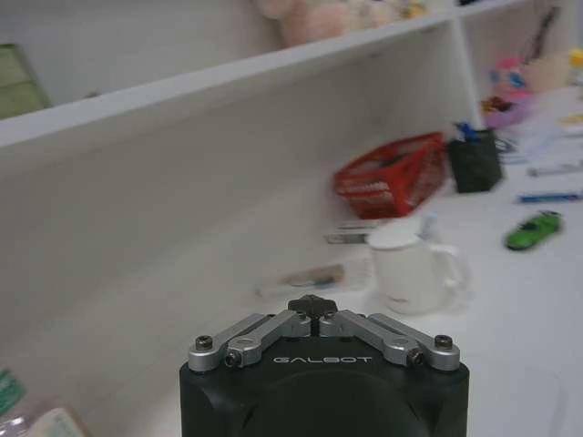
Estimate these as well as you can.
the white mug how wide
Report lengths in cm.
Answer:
10.2
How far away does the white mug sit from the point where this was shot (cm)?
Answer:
40.9
